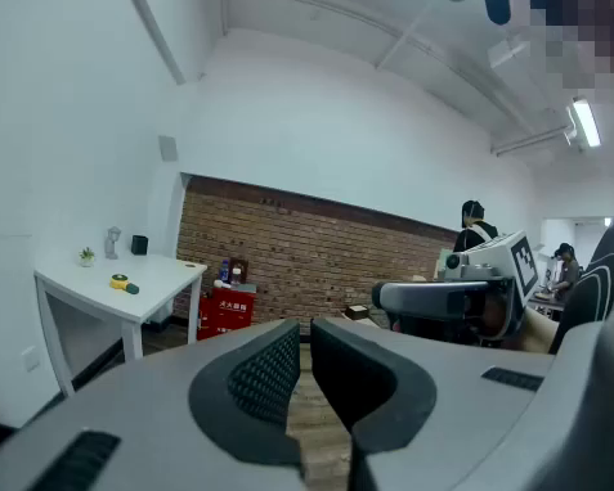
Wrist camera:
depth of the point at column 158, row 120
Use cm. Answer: I'd estimate 103.2 centimetres.
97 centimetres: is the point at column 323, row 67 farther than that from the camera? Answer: Yes.
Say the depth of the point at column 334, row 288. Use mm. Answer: 1897 millimetres from the camera.
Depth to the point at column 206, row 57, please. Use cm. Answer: The camera is 117.6 centimetres from the point at column 206, row 57.
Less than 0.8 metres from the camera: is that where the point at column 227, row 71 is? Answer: No.
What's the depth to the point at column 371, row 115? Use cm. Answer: Its depth is about 162.6 centimetres.
